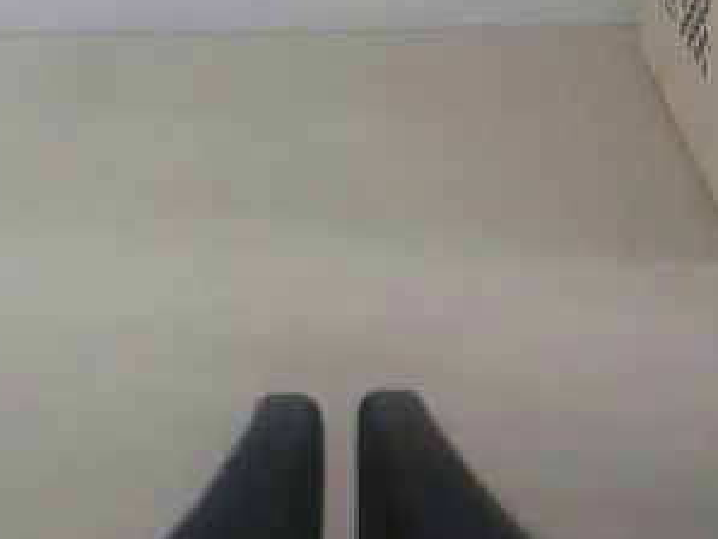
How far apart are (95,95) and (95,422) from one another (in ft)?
0.861

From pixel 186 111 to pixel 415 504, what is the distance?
51.7cm

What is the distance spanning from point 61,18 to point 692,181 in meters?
0.373

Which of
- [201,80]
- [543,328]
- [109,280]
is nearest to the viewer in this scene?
[543,328]

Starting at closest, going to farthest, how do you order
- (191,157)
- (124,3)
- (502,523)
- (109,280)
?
(502,523), (109,280), (191,157), (124,3)

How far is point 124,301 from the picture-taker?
45.8 cm

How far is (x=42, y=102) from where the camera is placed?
2.003 ft

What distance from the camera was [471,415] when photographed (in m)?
0.394

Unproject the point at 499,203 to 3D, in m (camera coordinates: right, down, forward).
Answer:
(0.060, -0.028, 0.504)

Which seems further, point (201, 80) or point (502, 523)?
point (201, 80)

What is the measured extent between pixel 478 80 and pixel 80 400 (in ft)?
0.944

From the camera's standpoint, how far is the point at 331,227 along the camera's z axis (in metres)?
0.495

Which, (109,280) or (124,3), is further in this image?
(124,3)

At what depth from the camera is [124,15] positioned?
0.674 m

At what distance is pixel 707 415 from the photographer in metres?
0.390

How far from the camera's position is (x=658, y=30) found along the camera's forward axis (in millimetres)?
555

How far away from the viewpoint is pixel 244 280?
0.467m

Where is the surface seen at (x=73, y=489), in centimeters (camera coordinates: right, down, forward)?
(-8.9, 6.9, 37.5)

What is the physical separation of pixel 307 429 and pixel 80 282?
0.380 meters

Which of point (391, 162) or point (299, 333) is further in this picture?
point (391, 162)

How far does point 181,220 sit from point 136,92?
0.134 m

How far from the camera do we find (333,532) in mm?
119

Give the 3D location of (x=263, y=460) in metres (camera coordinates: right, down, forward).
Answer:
(-0.008, 0.016, 0.100)
